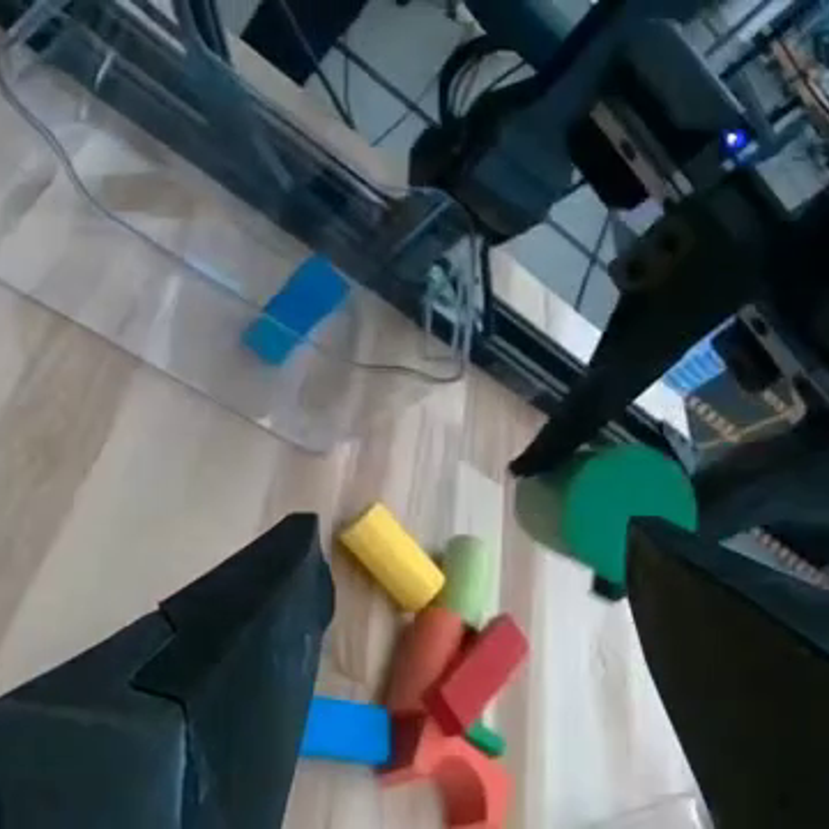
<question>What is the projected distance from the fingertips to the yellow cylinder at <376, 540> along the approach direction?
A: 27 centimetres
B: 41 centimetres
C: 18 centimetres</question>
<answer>A: 27 centimetres</answer>
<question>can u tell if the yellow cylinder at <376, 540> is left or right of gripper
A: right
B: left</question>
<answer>B: left</answer>
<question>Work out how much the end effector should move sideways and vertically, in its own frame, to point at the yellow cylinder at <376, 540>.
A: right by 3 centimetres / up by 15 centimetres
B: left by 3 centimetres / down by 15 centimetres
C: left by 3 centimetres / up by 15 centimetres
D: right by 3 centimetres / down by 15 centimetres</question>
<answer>B: left by 3 centimetres / down by 15 centimetres</answer>
